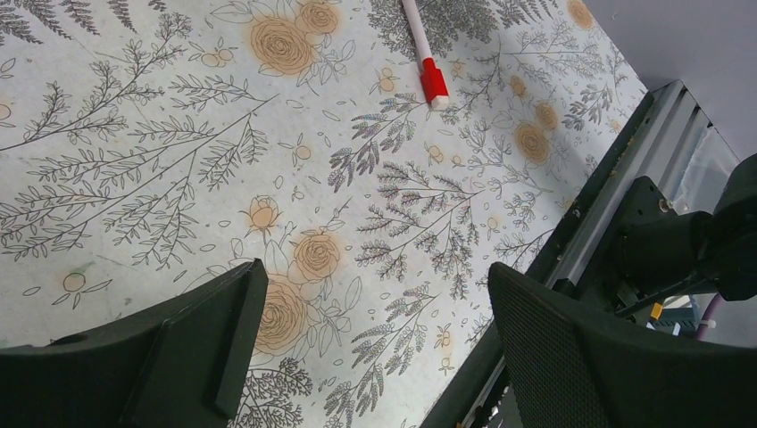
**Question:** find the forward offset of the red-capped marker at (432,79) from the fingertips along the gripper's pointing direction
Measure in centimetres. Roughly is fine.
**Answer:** 19

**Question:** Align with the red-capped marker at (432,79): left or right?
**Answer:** right

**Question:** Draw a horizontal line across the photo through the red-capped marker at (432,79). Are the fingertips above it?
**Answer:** no

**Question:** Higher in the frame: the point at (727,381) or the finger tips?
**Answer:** the finger tips

